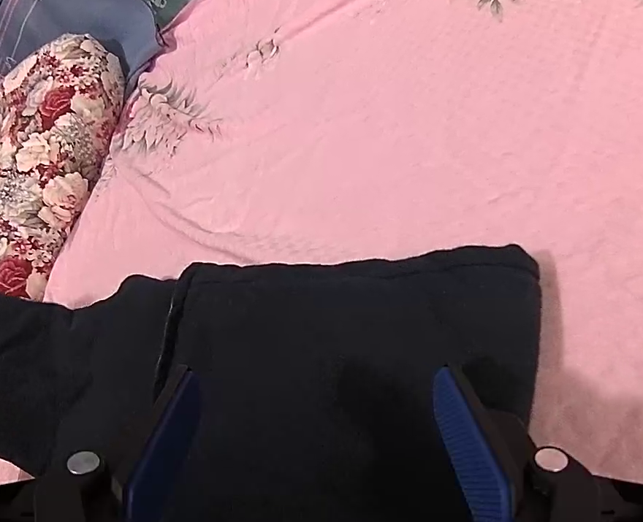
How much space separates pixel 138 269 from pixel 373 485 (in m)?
0.320

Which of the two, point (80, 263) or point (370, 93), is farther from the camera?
point (80, 263)

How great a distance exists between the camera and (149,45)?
2.025 ft

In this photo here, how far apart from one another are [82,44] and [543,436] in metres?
0.779

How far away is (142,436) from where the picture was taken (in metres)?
0.081

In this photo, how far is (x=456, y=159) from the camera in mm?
219

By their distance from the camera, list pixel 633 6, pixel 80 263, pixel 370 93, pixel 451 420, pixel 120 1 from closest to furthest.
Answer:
pixel 451 420 → pixel 633 6 → pixel 370 93 → pixel 80 263 → pixel 120 1

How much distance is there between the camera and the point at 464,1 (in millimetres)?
276

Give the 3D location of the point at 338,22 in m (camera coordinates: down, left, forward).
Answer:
(-0.213, -0.015, 0.363)

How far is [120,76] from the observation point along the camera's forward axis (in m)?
0.666

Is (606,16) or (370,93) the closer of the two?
(606,16)

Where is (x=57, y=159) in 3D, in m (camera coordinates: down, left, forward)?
(-0.147, 0.384, 0.562)

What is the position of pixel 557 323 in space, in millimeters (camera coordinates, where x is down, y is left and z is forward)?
(23, -86, 147)

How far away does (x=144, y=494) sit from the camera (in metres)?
0.070

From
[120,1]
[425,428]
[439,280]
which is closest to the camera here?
[425,428]

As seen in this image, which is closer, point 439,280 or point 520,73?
point 439,280

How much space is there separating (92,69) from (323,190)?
0.564 metres

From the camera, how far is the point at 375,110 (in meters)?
0.280

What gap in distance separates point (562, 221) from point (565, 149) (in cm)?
4.0

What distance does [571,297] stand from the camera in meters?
0.148

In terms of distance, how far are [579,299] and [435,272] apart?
56mm

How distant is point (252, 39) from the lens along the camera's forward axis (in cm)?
46.2

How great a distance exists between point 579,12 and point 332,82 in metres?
0.190
